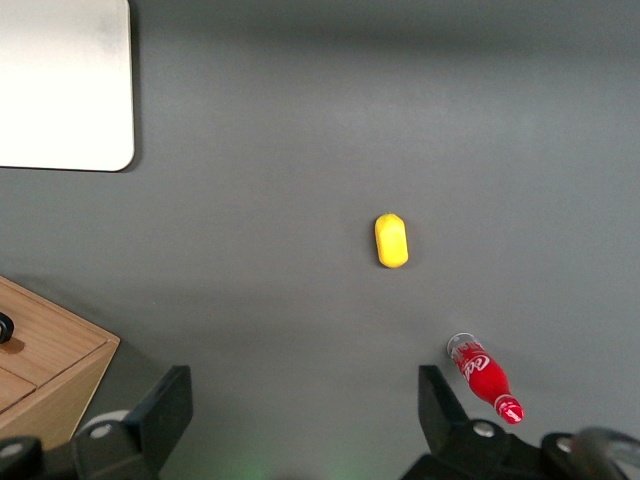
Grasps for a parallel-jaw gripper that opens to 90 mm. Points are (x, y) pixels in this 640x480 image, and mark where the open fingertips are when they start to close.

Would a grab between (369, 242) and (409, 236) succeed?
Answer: Yes

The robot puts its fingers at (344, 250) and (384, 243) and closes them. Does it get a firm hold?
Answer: No

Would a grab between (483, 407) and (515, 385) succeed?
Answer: Yes

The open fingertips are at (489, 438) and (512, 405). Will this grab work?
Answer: No

